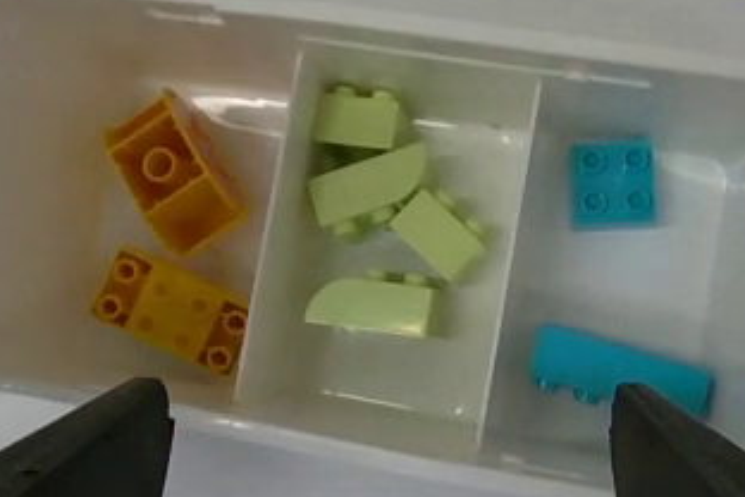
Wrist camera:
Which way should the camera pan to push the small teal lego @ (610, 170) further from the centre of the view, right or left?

left

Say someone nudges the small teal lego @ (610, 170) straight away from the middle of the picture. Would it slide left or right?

right

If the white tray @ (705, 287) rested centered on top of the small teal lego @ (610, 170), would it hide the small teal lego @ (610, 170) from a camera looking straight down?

yes

